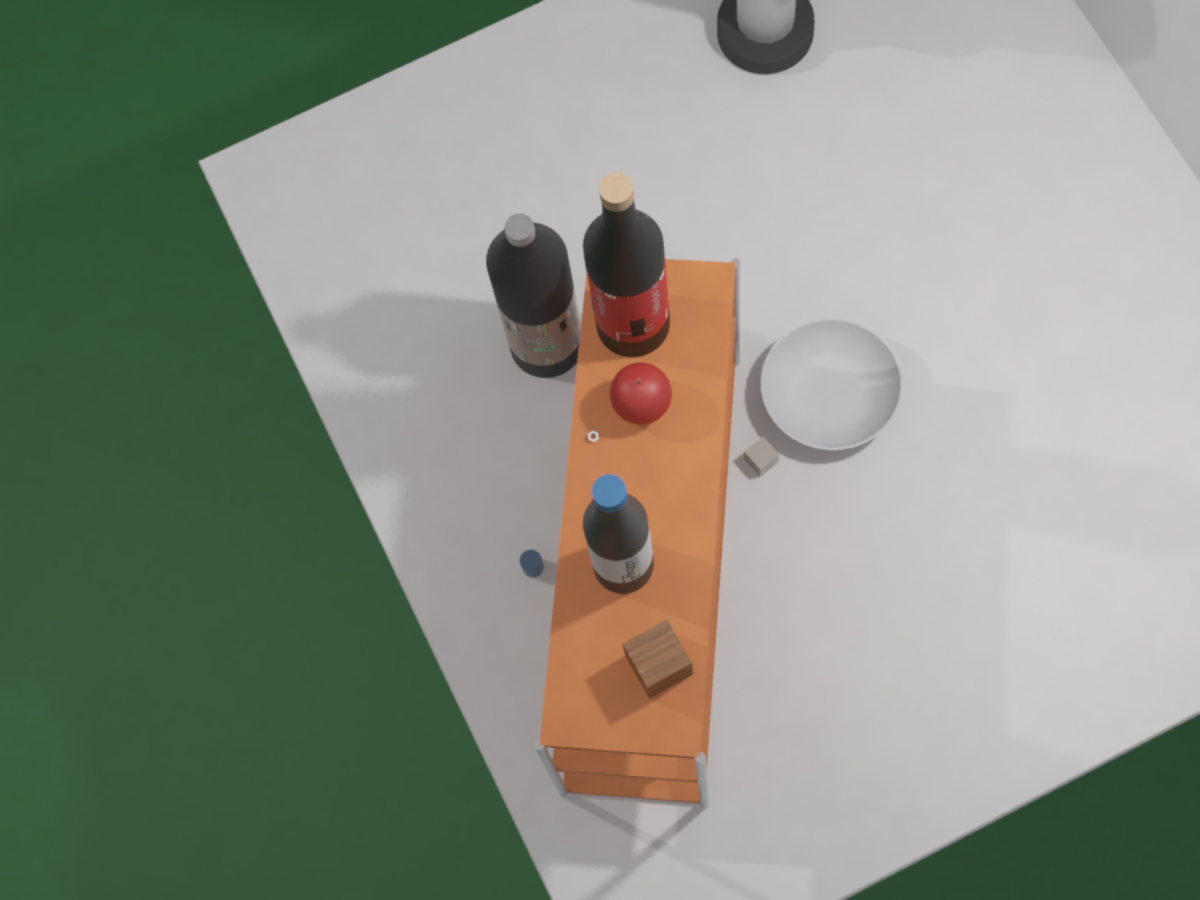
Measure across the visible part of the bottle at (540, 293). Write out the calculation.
Actual size ~ 8.5 cm
Edge pixels: (497, 306), (573, 284)
Size in the image = sqrt((573 - 497)**2 + (306 - 284)**2) = 79 px
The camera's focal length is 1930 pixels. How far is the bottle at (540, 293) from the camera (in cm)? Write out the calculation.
Depth = focal length * actual size / size in the image = 1930 * 8.5 / 79 = 207.7 cm
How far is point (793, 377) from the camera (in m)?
2.227
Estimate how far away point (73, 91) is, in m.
3.215
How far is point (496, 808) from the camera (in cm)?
276.9
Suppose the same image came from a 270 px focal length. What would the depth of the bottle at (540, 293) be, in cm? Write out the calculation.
Depth = focal length * actual size / size in the image = 270 * 8.5 / 79 = 29.1 cm
